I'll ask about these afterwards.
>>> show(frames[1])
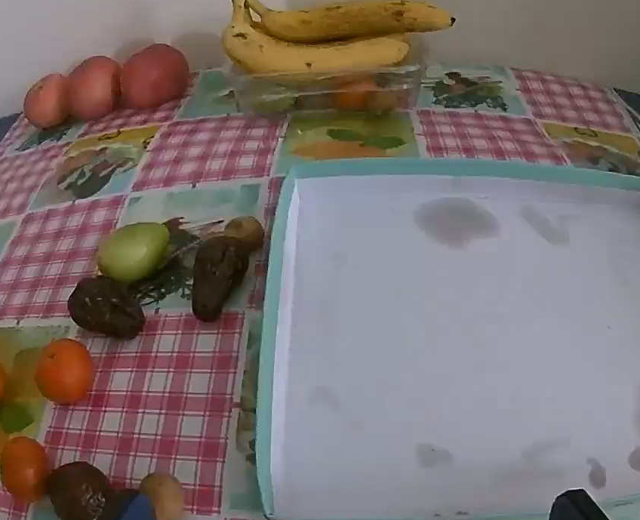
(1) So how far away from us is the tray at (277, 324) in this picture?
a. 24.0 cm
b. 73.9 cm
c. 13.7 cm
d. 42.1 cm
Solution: a
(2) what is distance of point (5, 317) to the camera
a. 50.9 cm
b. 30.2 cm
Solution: b
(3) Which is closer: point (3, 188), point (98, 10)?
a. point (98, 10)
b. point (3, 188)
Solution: b
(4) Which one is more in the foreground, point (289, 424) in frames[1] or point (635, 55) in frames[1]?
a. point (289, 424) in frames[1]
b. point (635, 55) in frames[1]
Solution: a
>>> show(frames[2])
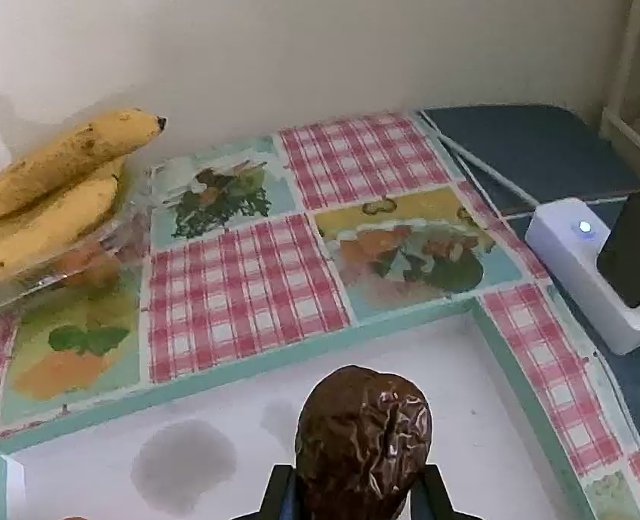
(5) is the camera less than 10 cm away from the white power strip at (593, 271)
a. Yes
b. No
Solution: b
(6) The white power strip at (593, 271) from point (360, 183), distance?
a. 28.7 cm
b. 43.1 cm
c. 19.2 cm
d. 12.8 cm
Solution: c
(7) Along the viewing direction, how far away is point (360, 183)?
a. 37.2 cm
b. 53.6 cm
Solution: a
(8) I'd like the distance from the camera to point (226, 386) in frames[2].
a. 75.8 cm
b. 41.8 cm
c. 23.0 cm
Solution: c
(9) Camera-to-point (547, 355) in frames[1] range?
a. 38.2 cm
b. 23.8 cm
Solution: b
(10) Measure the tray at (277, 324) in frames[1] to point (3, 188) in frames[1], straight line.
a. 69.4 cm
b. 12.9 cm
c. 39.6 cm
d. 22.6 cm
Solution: c
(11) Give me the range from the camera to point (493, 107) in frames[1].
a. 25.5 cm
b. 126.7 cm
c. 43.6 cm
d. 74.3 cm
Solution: c
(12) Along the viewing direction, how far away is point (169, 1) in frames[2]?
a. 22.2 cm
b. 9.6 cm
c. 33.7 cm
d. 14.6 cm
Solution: c
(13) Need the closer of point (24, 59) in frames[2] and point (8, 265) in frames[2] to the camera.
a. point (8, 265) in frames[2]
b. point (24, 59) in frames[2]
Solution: a
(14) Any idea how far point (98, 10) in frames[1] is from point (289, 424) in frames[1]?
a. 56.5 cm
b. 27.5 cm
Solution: a
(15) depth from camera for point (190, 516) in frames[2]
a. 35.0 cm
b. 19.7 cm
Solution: b
